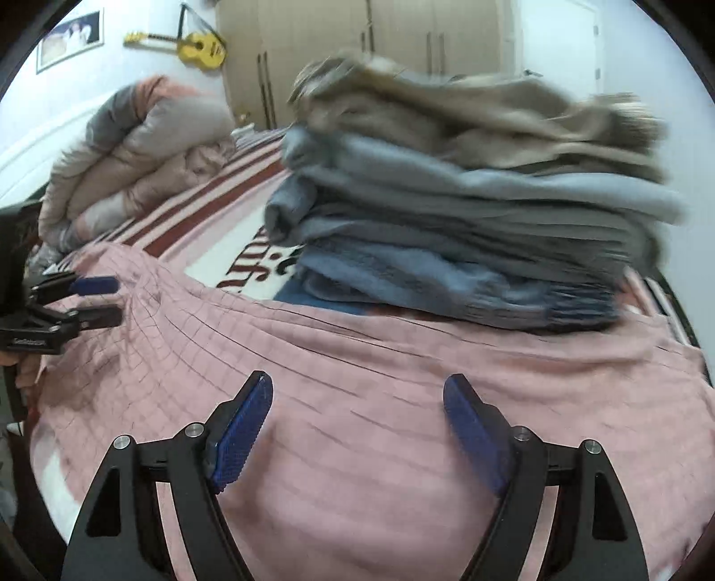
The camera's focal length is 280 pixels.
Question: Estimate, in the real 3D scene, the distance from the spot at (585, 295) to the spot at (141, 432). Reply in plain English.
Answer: Somewhere around 0.292 m.

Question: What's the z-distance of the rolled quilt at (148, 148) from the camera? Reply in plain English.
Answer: It's about 0.422 m away.

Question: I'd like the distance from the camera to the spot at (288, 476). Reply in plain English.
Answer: Somewhere near 0.106 m.

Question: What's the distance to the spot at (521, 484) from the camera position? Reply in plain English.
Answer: That's 0.048 m.

